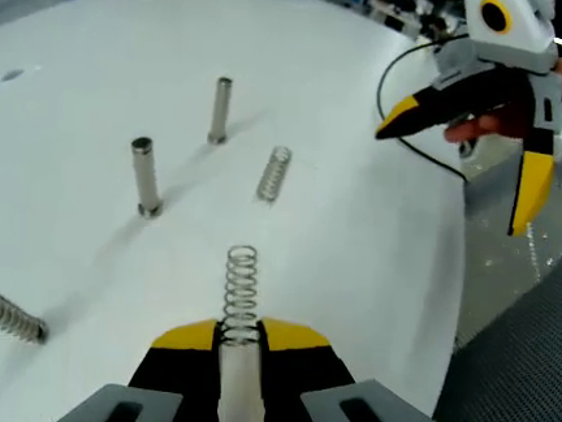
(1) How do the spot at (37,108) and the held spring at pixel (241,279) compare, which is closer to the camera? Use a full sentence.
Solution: Of the held spring at pixel (241,279) and the spot at (37,108), the one nearer the lens is the held spring at pixel (241,279).
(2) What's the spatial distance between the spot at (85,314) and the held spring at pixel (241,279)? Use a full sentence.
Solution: The segment joining the spot at (85,314) and the held spring at pixel (241,279) has a length of 95 mm.
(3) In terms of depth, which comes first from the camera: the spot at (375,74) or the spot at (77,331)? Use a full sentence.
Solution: Of the spot at (375,74) and the spot at (77,331), the lower depth value goes to the spot at (77,331).
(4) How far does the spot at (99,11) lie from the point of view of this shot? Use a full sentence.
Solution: The z-distance from the camera to the spot at (99,11) is 449 mm.
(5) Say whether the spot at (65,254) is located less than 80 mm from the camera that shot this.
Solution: no
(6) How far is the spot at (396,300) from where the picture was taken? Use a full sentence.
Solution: In this image, the depth of the spot at (396,300) is roughly 182 mm.
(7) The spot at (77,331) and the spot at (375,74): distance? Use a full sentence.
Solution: The distance from the spot at (77,331) to the spot at (375,74) is 580 mm.
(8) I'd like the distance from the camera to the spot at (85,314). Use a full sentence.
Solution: The spot at (85,314) sits 117 mm from the camera.
